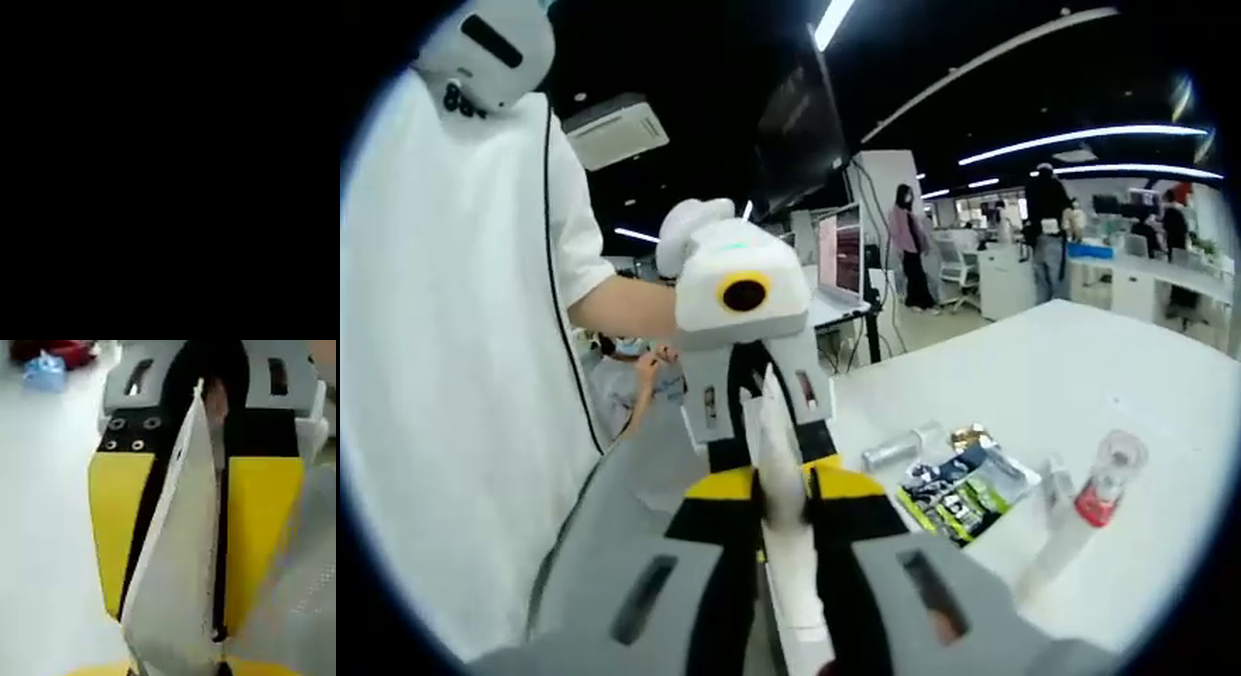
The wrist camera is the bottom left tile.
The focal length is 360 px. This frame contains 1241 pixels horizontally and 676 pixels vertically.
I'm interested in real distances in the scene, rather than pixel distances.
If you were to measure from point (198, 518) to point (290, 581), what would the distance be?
0.22 meters

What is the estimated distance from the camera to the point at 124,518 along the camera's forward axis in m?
0.10

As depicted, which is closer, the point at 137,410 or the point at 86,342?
the point at 137,410

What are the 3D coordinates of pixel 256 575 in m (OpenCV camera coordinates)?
(0.022, 0.017, 0.085)

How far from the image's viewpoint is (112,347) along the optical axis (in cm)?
106.1

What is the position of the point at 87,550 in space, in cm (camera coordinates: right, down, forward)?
(-8.7, 4.5, 37.7)

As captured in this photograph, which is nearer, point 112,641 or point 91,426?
point 112,641

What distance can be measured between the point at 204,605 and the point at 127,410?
7.2 cm

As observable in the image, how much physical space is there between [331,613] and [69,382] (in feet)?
2.56

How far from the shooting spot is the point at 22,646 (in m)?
0.27

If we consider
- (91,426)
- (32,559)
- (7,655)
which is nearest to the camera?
(7,655)

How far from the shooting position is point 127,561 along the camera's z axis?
0.304 feet

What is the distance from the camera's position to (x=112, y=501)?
104 millimetres

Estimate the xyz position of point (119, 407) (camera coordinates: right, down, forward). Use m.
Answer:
(-0.018, -0.037, 0.125)

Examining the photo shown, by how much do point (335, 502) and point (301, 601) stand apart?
8.2cm

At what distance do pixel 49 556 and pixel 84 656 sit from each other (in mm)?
127

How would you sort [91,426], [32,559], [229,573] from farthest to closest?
1. [91,426]
2. [32,559]
3. [229,573]

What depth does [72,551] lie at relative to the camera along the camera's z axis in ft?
1.22

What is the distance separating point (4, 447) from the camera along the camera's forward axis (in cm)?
54.2

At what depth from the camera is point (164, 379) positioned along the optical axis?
129mm

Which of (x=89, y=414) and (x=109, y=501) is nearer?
(x=109, y=501)

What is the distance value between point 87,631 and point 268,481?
0.25 m

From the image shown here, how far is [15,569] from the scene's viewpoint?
0.34m
